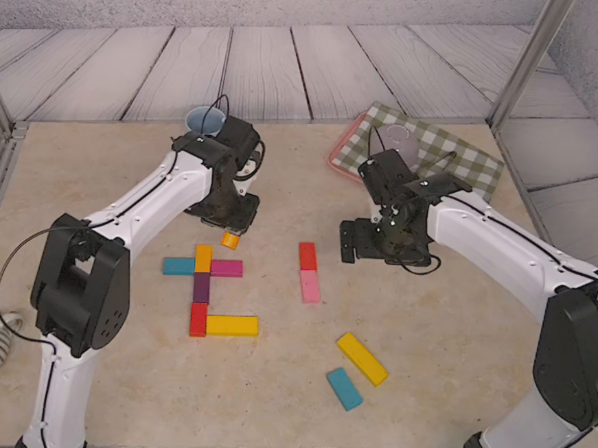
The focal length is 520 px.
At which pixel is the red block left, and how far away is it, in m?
(198, 311), 0.933 m
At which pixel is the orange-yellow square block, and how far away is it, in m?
(203, 250), 1.005 m
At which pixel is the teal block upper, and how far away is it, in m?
(172, 265), 0.981 m
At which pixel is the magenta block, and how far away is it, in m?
(221, 268), 0.984 m
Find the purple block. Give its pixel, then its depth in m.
(201, 280), 0.962 m
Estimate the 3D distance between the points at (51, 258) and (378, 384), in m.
0.589
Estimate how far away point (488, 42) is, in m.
1.111
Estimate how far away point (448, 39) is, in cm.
110.9
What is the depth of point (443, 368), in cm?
86.7
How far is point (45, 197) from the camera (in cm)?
110.7
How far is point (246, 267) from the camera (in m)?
0.983
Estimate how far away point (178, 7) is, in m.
1.049
